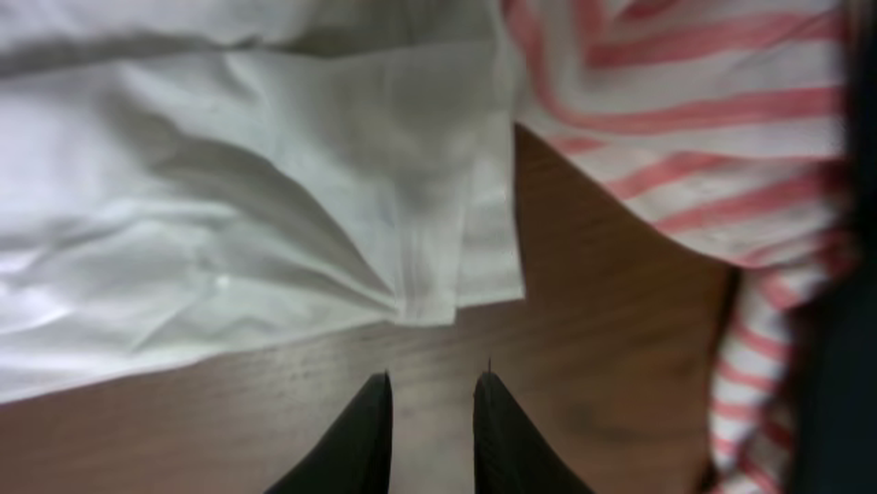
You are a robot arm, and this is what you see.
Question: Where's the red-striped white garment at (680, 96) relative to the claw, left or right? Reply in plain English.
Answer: Relative to the gripper, the red-striped white garment at (680, 96) is on the right.

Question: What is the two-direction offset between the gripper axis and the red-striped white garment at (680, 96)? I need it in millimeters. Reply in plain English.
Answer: The sideways and vertical offset from the gripper's axis to the red-striped white garment at (680, 96) is 63 mm to the right and 59 mm up.

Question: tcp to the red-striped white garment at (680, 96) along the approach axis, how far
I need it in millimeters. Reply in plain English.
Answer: The axial distance from the jaws to the red-striped white garment at (680, 96) is 48 mm.

